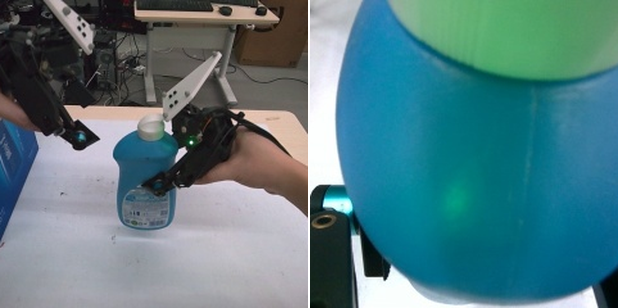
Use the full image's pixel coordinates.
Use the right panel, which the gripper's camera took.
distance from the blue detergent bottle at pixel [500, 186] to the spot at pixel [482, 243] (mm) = 12
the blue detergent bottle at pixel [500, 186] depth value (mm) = 51
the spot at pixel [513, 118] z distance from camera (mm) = 49
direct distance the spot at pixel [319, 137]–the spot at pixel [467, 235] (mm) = 267
